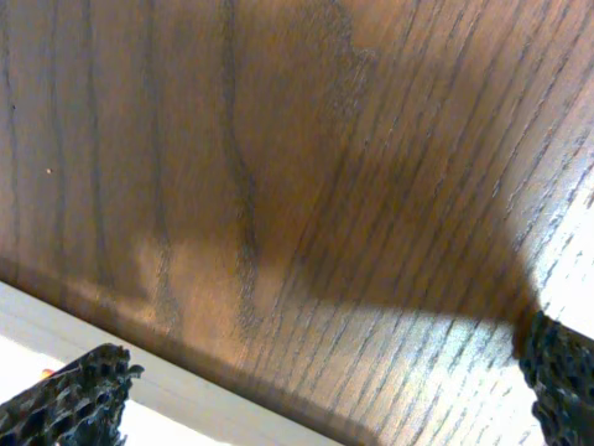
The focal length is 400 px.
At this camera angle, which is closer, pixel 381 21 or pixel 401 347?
pixel 381 21

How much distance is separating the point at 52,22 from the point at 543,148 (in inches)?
4.67

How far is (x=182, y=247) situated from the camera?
111mm

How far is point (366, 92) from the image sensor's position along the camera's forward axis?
0.288ft

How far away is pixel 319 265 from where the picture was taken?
10.3 cm

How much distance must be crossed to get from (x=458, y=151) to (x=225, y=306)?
0.238ft

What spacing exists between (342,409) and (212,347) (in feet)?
0.136

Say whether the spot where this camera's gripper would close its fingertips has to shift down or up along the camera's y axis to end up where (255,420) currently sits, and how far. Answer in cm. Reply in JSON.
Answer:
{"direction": "down", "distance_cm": 2.2}

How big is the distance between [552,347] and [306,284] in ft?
0.188

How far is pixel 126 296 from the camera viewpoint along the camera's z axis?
0.394 feet

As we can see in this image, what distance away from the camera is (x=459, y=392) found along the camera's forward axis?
10.5 cm

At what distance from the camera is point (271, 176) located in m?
0.099

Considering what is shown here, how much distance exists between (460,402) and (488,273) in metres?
0.038

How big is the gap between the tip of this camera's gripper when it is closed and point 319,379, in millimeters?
21

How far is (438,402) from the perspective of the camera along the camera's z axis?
0.107 meters

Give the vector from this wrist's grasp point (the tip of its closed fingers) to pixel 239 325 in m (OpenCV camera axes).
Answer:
(-0.019, -0.006, 0.019)

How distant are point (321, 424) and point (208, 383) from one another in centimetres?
3.5

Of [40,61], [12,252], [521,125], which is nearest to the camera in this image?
[521,125]

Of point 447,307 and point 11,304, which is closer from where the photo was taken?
point 447,307

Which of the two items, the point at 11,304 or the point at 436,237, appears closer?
the point at 436,237

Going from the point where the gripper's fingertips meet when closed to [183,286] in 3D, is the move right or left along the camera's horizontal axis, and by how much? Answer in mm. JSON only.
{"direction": "left", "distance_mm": 35}

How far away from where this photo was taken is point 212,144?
0.100 metres

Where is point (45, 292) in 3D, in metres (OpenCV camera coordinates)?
(-0.078, 0.022, 0.127)

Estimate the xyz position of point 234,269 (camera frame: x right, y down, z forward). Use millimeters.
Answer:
(-17, 12, 109)

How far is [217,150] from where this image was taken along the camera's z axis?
0.100 m

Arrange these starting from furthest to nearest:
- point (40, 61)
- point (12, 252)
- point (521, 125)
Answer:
1. point (12, 252)
2. point (40, 61)
3. point (521, 125)

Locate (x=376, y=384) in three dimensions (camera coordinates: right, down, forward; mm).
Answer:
(22, 44, 110)
